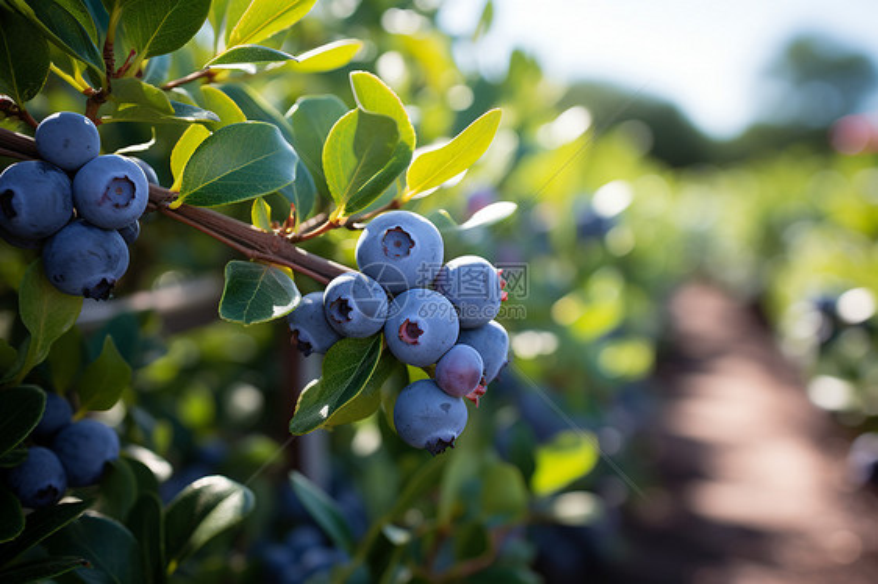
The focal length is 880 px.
Whats the length of the green leaf at (238, 166)
=> about 2.2 centimeters
What does the green leaf at (238, 166) measure across?
=> about 1.4 centimeters
What's the actual width across the cluster of blueberry at (416, 320)?
=> about 3.8 centimeters
Jaw opening for the blueberry at (400, 250)?
=> about 1.6 centimeters
How far does the cluster of blueberry at (416, 320) lie from the point of view of this shot?
=> about 15.3 centimeters
